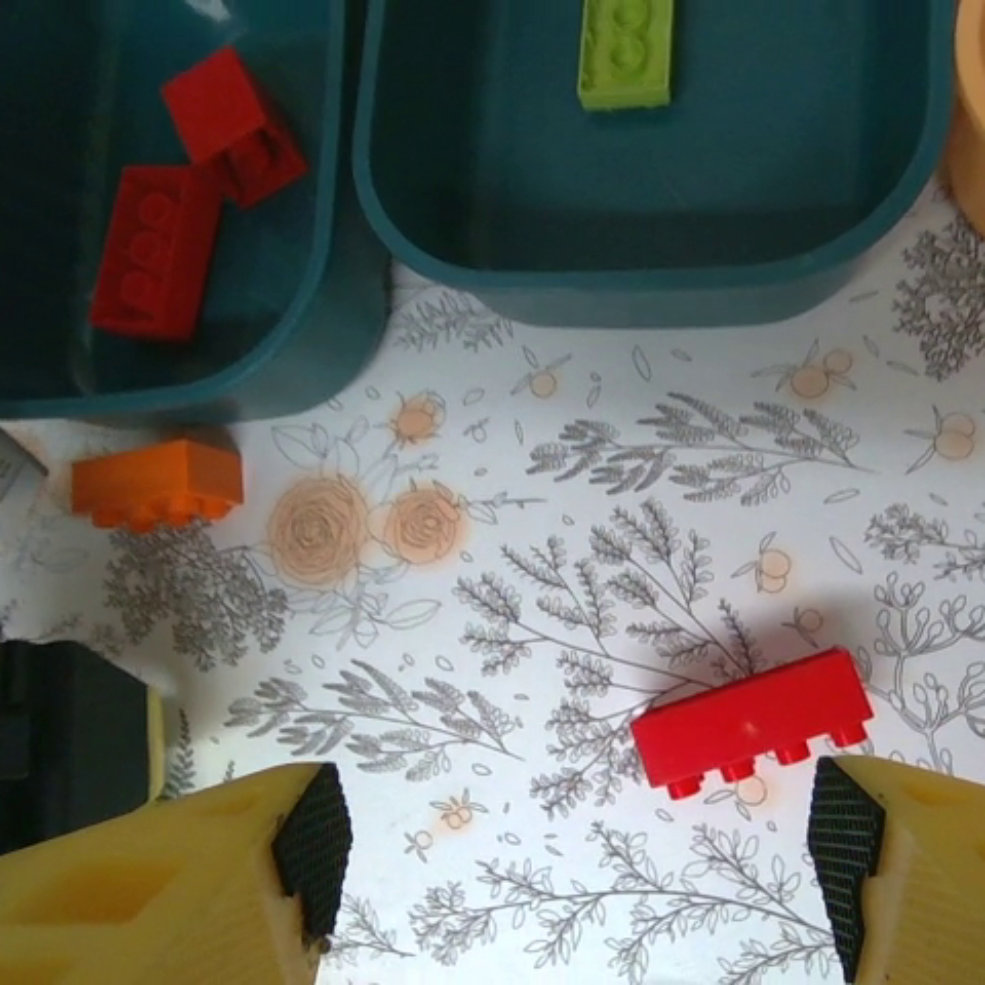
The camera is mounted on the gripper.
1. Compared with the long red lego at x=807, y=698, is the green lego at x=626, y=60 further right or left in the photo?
Left.
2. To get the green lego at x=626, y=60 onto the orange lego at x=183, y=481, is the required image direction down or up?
Down.
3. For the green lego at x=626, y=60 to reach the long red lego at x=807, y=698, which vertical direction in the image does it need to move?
Down.
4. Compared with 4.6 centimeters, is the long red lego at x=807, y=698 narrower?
Yes.
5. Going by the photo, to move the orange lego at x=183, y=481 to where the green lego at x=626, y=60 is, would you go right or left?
Right.
